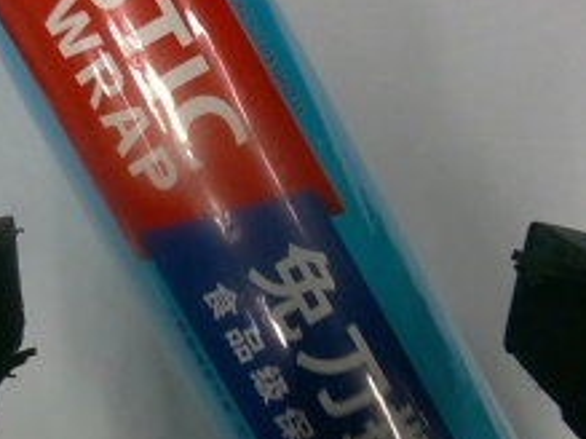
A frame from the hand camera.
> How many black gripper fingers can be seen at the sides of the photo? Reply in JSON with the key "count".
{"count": 2}
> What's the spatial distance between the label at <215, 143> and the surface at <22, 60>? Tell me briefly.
Taking depth into account, the label at <215, 143> and the surface at <22, 60> are 0.041 m apart.
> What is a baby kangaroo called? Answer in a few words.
A joey
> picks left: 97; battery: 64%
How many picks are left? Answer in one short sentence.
There are 97 picks left.
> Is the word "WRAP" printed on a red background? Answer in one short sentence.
Yes, the word "WRAP" is printed on a red background.
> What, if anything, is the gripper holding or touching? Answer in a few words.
Nothing
